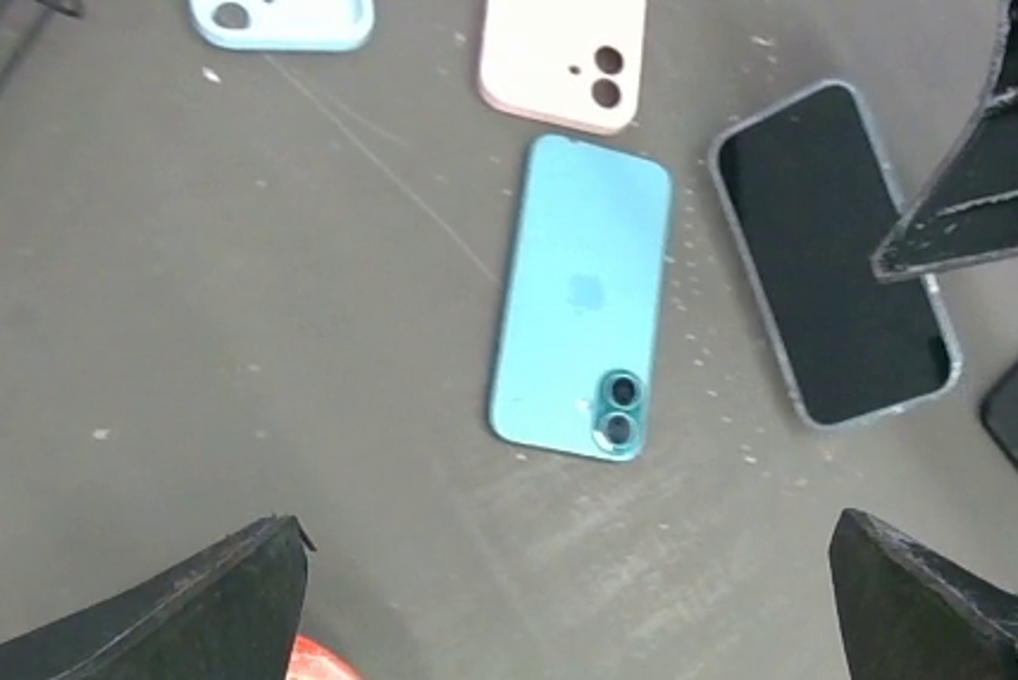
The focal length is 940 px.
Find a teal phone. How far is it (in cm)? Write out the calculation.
Location: (597, 204)
Endpoints: (563, 451), (608, 149)
Span in the image = √((608 - 563)² + (451 - 149)²) = 305 px
True span ≈ 14.6 cm
Depth = focal length × true span / span in the image = 940 × 14.6 / 305 = 45.0 cm
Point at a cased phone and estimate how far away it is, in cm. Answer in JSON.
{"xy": [563, 25], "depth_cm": 44.0}
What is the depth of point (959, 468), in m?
0.475
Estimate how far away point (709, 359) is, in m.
0.444
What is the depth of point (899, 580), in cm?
11.8
